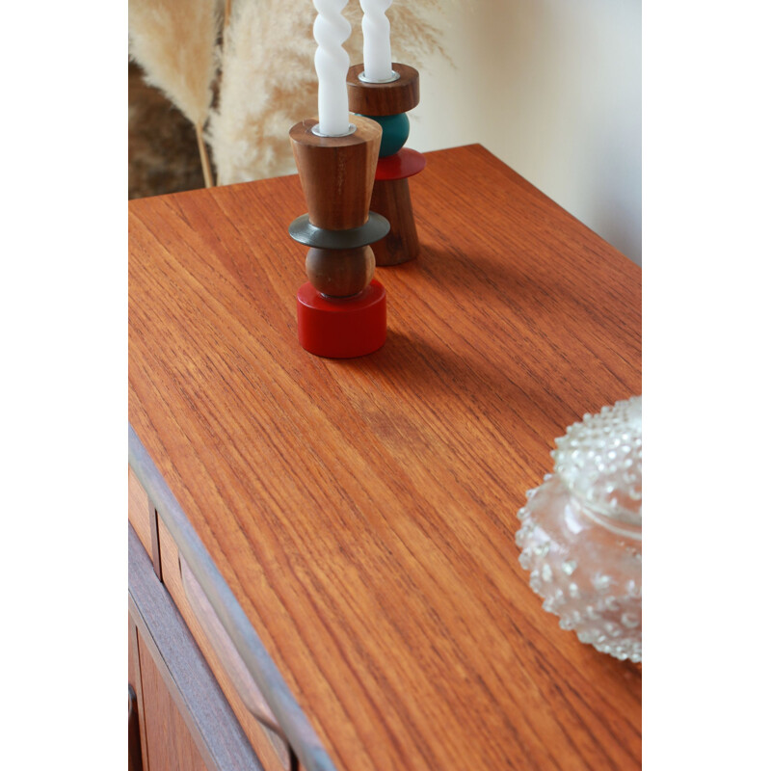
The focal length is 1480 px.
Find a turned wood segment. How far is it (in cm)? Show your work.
Pixel: (336, 172)
Opposite edges: (338, 229), (351, 116)
Span in pixels = sqrt((351 - 338)^2 + (229 - 116)^2) = 114 px
Real span: about 7.4 cm
Distance from the camera = focal length * real span / span in pixels = 1480 * 7.4 / 114 = 96.1 cm
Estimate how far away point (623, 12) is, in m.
1.208
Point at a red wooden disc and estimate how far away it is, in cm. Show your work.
Pixel: (341, 322)
Opposite edges: (297, 324), (385, 321)
Span in pixels = sqrt((385 - 297)^2 + (324 - 321)^2) = 88 px
Real span: about 6.0 cm
Distance from the camera = focal length * real span / span in pixels = 1480 * 6.0 / 88 = 100.9 cm
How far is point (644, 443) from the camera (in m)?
0.733
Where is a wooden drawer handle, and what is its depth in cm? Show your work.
Pixel: (227, 652)
Opposite edges: (179, 556), (283, 739)
Span in pixels = sqrt((283 - 179)^2 + (739 - 556)^2) = 210 px
Real span: about 12.7 cm
Distance from the camera = focal length * real span / span in pixels = 1480 * 12.7 / 210 = 89.5 cm
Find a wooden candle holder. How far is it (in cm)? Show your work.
Pixel: (339, 241)
Opposite edges: (343, 357), (351, 116)
Span in pixels = sqrt((351 - 343)^2 + (357 - 116)^2) = 241 px
Real span: about 16.1 cm
Distance from the camera = focal length * real span / span in pixels = 1480 * 16.1 / 241 = 98.9 cm
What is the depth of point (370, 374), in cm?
99.6
